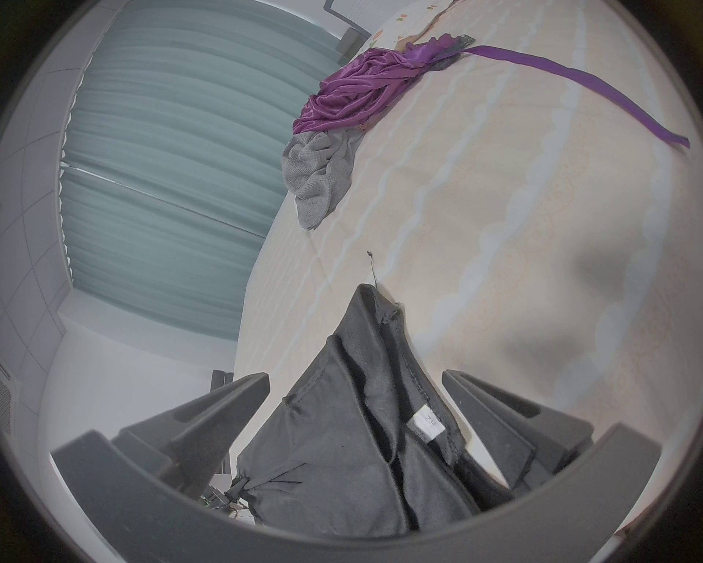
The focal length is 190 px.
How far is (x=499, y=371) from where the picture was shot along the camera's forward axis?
75 millimetres

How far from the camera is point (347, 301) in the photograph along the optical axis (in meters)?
0.20

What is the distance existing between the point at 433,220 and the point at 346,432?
0.18 metres

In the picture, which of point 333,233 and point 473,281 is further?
point 333,233

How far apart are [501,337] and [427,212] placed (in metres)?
0.11

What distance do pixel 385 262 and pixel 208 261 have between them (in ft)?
6.54

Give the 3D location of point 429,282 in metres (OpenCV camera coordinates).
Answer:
(0.055, 0.000, 0.127)

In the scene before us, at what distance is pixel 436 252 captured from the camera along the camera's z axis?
5.06 inches

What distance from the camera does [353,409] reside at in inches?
5.06

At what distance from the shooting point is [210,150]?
1.01 meters

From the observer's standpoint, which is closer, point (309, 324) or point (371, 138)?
point (309, 324)

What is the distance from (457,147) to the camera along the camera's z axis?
5.18 inches

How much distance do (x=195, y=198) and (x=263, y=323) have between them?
145.2cm

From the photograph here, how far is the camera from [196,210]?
1.25 metres

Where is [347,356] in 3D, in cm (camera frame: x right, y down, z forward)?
(-0.3, 6.3, 15.6)

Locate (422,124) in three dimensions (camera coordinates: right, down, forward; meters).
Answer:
(0.086, -0.190, 0.180)

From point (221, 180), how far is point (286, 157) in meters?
1.36

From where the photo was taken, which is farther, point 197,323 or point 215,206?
point 197,323

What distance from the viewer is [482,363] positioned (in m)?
0.08

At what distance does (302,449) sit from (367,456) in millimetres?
109

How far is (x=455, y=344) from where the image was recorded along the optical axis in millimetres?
99

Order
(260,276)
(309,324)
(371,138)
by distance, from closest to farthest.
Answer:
(309,324) → (371,138) → (260,276)

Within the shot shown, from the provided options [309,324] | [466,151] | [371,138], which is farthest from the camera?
[371,138]
